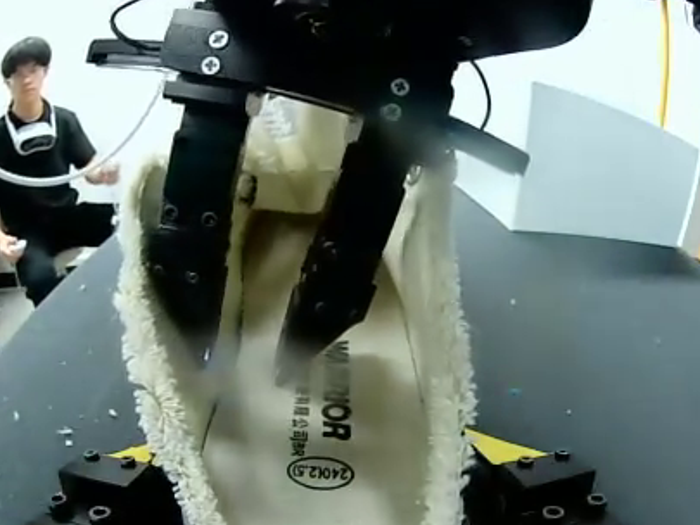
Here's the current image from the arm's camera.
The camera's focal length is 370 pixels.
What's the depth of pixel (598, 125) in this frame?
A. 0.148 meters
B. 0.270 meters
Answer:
B
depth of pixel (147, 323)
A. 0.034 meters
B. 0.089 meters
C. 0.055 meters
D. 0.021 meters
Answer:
B
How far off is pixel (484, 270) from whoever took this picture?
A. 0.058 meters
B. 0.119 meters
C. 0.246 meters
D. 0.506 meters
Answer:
C
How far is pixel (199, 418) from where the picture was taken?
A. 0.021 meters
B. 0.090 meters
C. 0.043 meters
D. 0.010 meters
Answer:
B
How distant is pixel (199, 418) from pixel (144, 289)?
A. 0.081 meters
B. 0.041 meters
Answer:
B
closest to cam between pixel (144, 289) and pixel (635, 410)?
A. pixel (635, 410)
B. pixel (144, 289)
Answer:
B
